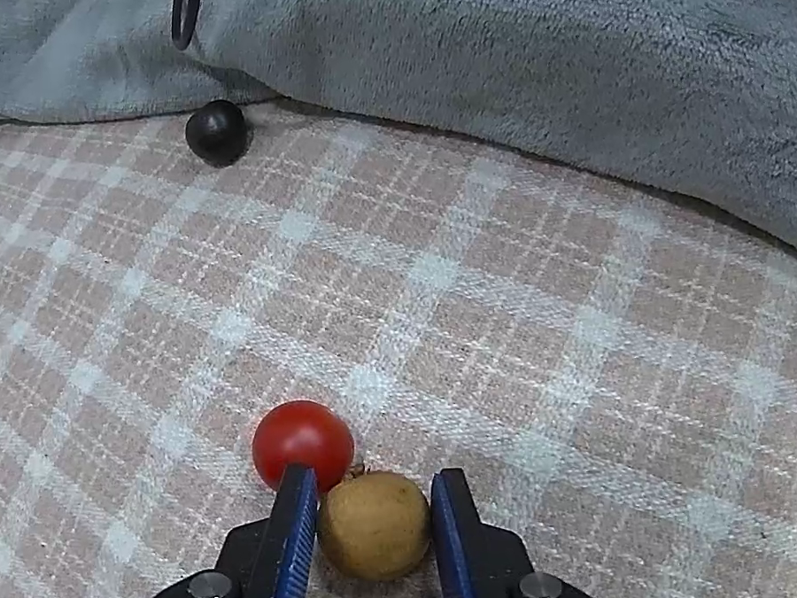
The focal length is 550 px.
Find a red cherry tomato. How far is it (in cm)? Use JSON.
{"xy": [304, 444], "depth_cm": 12.8}
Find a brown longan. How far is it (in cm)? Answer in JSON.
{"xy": [374, 526], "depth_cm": 11.3}
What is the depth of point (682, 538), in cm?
11.4
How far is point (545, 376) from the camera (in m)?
0.14
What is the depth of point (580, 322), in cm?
14.0
